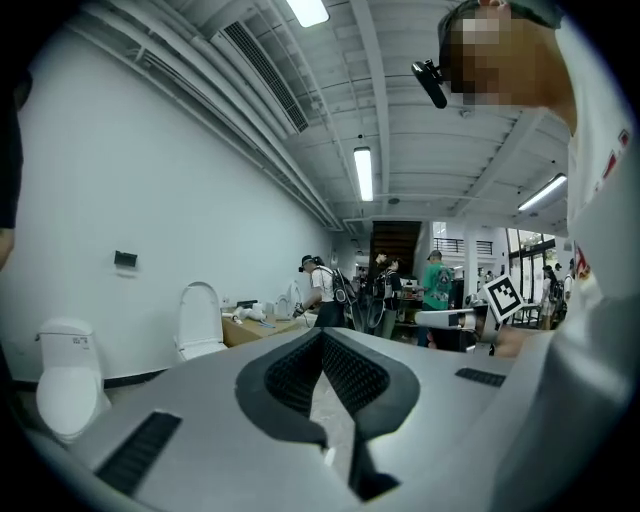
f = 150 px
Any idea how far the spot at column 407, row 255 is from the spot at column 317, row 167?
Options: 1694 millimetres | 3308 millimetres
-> 3308 millimetres
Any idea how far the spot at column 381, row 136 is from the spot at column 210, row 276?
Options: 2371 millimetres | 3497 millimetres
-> 2371 millimetres
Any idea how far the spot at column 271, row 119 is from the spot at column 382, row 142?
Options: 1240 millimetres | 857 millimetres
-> 1240 millimetres
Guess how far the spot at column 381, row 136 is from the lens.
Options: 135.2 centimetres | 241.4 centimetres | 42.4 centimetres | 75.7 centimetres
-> 135.2 centimetres
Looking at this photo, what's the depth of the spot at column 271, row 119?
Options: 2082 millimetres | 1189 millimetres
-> 1189 millimetres
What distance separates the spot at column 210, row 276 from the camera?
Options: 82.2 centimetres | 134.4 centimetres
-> 134.4 centimetres
